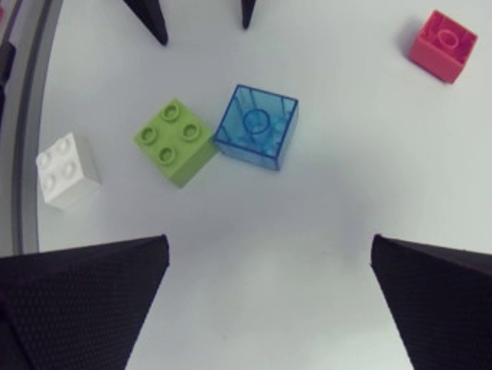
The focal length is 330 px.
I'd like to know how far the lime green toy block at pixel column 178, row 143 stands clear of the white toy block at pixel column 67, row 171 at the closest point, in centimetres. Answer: approximately 3.3 cm
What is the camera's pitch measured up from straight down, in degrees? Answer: approximately 17 deg
